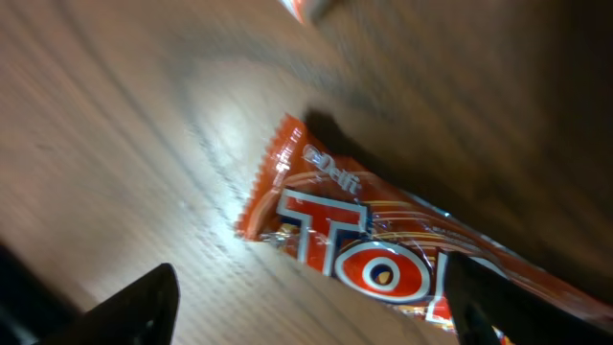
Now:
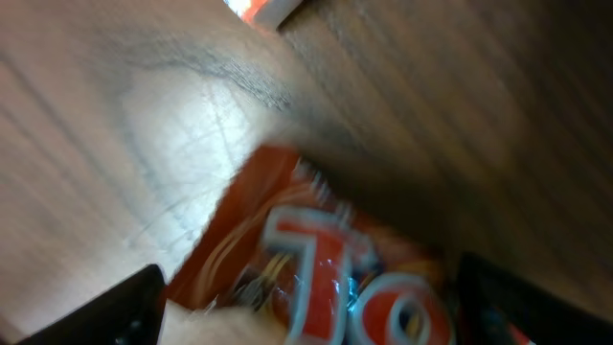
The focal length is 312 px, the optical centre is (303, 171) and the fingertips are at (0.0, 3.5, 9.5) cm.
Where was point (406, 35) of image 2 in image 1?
[413, 18]
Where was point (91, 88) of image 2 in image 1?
[162, 75]
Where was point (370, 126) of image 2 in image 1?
[387, 93]
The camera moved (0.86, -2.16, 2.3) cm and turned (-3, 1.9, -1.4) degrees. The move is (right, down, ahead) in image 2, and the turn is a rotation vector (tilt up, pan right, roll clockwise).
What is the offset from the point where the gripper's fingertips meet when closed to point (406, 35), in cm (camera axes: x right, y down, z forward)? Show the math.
Match in image 1: (413, 18)
Lens distortion: small
With the camera's turn undone = (413, 18) rotated by (3, -1.9, 1.4) degrees = (408, 2)
Shift in y = 2 - 35 = -33 px
Pixels from centre = 2 - 171 = -169 px
Depth = (focal length · move down - pixels from centre · move ahead) / shift = (312 · (-2.16) - (-169) · 2.3) / (-33) = (-673.92 - (-388.7)) / (-33) = -285.22 / (-33) = 8.6 cm
Right of the camera = (x - centre x) · depth / focal length = (406 - 303) · 8.6 / 312 = 2.8 cm
Down from the camera = (y - centre y) · depth / focal length = (35 - 171) · 8.6 / 312 = -3.7 cm
From the fingertips = (right, down, depth) - fingertips = (2.8, -3.7, 8.6) - (0.0, 3.5, 9.5) = (2.8, -7.2, -0.9) cm
Is that point where the fingertips would close? no
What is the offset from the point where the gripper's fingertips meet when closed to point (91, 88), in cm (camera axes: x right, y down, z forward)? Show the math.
Match in image 1: (162, 75)
Lens distortion: small
With the camera's turn undone = (162, 75) rotated by (3, -1.9, 1.4) degrees = (149, 51)
Shift in x = 149 - 91 = 58 px
Pixels from centre = 149 - 303 = -154 px
Depth = (focal length · move right - pixels from centre · move ahead) / shift = (312 · 0.86 - (-154) · 2.3) / 58 = (268.32 - (-354.2)) / 58 = 622.52 / 58 = 10.7 cm
Right of the camera = (x - centre x) · depth / focal length = (91 - 303) · 10.7 / 312 = -7.3 cm
Down from the camera = (y - centre y) · depth / focal length = (88 - 171) · 10.7 / 312 = -2.8 cm
From the fingertips = (right, down, depth) - fingertips = (-7.3, -2.8, 10.7) - (0.0, 3.5, 9.5) = (-7.3, -6.3, 1.2) cm
Is that point where the fingertips would close? no
